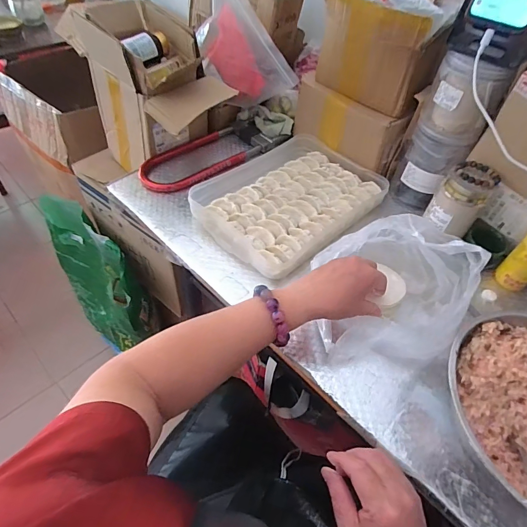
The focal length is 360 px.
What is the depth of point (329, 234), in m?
0.61
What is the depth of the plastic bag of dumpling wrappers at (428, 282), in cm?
46.8
